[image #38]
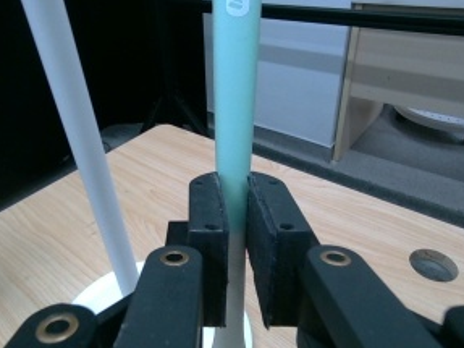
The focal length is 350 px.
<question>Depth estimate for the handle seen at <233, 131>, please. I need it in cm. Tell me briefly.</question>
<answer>Estimated at 9.3 cm.</answer>
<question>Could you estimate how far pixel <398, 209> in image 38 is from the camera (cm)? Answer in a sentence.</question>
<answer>The camera is 50.7 cm from pixel <398, 209> in image 38.</answer>
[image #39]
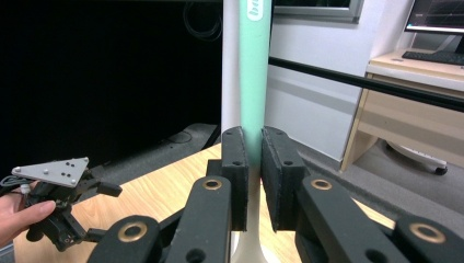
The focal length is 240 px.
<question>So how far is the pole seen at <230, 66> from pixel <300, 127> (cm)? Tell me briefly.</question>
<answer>About 162.2 cm apart.</answer>
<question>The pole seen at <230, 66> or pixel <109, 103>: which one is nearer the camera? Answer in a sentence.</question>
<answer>That's the pole seen at <230, 66>.</answer>
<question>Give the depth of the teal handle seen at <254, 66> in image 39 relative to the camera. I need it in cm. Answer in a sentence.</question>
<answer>The camera is 9.0 cm from the teal handle seen at <254, 66> in image 39.</answer>
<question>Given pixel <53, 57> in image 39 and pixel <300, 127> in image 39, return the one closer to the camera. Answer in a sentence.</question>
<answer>It looks like pixel <53, 57> in image 39 is nearer.</answer>
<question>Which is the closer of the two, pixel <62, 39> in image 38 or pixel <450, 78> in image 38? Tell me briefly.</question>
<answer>Looks like pixel <62, 39> in image 38.</answer>
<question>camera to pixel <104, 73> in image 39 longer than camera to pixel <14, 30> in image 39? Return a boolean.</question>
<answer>True</answer>
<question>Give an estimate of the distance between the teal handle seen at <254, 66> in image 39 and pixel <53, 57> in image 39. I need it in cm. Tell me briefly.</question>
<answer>Roughly 134.3 cm in a straight line.</answer>
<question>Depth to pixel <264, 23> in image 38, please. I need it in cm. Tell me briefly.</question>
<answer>Close to 151.8 cm.</answer>
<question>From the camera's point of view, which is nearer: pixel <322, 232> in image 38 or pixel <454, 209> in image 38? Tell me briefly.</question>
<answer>Pixel <322, 232> in image 38, I think.</answer>
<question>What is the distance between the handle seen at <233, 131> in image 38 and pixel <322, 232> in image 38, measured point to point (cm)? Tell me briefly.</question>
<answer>Estimated: 41.1 cm.</answer>
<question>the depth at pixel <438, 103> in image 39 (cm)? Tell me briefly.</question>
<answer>85.1 cm, roughly.</answer>
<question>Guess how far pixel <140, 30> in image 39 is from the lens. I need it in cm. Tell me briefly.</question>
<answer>About 131.3 cm.</answer>
